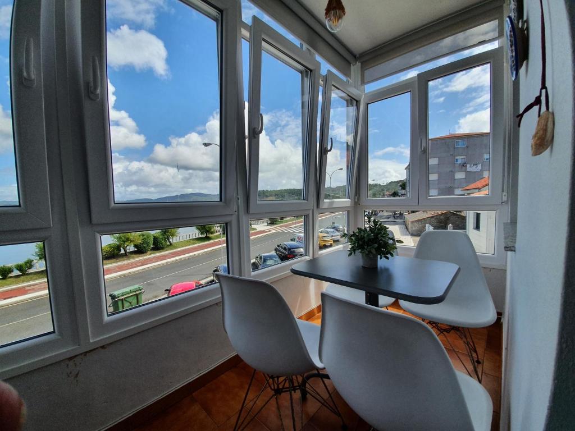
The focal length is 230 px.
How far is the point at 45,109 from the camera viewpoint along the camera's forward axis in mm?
1051

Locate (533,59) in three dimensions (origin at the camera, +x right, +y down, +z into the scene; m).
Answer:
(0.57, -0.36, 0.53)

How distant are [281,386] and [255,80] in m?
2.22

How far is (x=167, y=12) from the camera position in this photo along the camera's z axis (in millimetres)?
1351

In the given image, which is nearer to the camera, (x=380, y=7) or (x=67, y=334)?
(x=67, y=334)

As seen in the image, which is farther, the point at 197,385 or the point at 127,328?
the point at 197,385

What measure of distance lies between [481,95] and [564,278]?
2.91 meters

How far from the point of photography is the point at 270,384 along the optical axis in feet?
5.16

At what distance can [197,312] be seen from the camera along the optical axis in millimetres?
1598

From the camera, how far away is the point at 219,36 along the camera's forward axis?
1582 mm

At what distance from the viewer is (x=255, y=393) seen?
155 cm

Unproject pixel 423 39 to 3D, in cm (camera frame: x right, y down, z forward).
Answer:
(149, -192, 254)

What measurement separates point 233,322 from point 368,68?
10.7 feet

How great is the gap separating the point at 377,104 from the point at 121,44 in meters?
2.72

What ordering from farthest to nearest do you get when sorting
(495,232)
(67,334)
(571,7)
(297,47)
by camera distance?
(495,232), (297,47), (67,334), (571,7)

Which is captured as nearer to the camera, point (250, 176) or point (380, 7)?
point (250, 176)

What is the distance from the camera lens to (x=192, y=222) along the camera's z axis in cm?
159

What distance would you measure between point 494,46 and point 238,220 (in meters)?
2.97

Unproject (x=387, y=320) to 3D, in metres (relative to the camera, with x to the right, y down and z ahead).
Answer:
(0.26, 0.28, 0.62)

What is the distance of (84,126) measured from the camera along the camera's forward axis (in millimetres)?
1116

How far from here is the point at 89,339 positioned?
3.85ft

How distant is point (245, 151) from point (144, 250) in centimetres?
99

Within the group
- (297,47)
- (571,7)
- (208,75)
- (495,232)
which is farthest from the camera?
(495,232)
